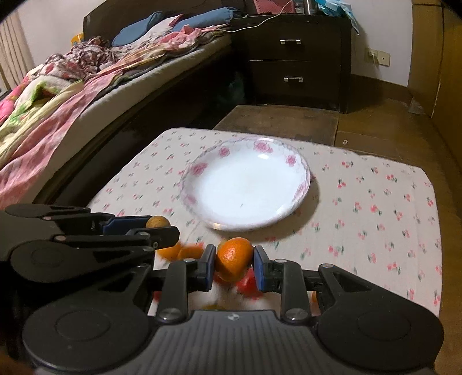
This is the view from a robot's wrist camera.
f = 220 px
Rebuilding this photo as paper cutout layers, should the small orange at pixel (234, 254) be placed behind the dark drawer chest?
no
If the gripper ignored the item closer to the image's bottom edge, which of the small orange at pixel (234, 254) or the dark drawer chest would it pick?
the dark drawer chest
